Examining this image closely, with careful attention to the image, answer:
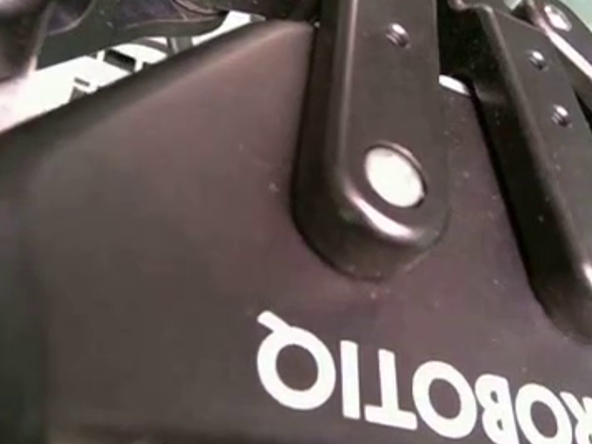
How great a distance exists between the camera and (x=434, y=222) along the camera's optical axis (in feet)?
0.232

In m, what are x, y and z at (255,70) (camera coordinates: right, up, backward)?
(-0.005, 0.019, -0.084)

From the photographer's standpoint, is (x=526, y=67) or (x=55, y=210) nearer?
(x=55, y=210)

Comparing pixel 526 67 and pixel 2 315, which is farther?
pixel 526 67

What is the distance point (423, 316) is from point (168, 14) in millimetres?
76

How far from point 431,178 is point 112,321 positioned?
3.7 cm

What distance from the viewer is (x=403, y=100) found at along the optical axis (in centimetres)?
8.1

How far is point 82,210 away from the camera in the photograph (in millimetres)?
64

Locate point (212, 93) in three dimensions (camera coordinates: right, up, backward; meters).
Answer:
(-0.010, 0.015, -0.078)

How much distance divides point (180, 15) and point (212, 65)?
4.4 centimetres

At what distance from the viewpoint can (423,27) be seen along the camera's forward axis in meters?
0.095

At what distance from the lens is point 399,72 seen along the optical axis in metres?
0.084

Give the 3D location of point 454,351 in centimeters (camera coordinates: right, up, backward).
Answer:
(1.7, -1.4, -7.2)

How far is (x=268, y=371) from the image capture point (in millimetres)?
62

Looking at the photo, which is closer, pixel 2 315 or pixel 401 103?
pixel 2 315

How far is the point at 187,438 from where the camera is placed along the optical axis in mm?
56

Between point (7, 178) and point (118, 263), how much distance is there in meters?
0.013

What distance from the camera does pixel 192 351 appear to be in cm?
6.0

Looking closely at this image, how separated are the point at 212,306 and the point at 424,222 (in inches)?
0.93

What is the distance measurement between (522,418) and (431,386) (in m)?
0.012

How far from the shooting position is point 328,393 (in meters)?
0.064
